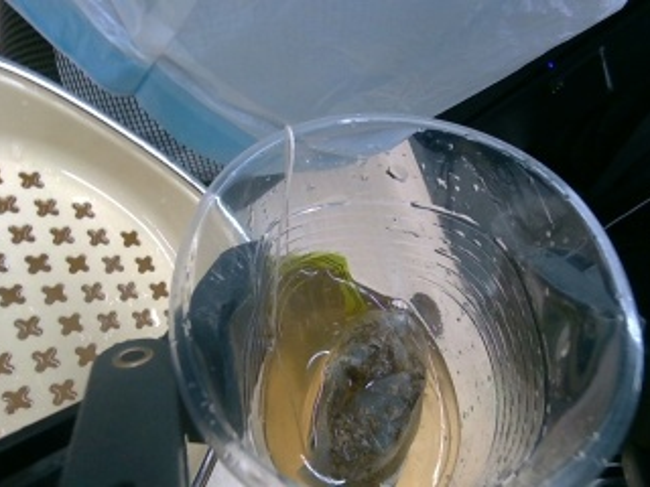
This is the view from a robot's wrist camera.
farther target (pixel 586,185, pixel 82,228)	Pixel 586,185.
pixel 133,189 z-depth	17 centimetres.
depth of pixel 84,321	15 centimetres.
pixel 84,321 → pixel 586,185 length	226 centimetres.
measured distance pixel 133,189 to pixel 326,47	9 centimetres.
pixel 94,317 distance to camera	15 centimetres.
